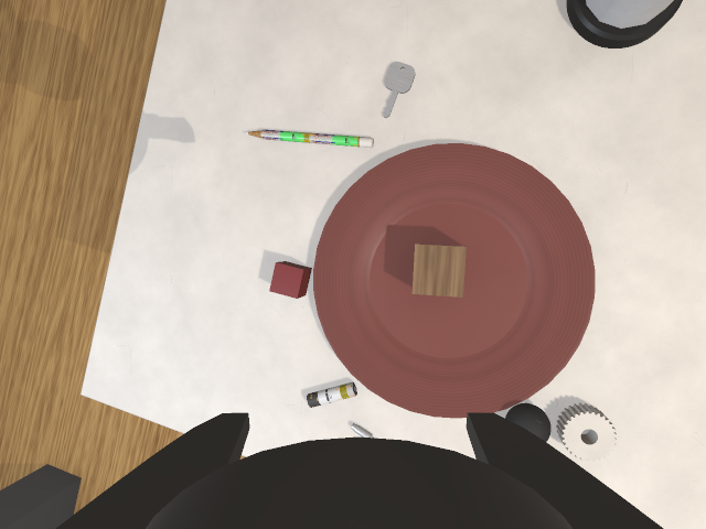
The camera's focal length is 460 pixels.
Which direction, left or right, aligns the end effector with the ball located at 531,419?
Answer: Right
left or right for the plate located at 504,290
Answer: Right
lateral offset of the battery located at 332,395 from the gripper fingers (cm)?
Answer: 2.4 cm to the left
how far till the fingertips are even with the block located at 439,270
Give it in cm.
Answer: 26.7 cm
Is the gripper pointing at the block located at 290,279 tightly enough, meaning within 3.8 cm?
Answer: Nope
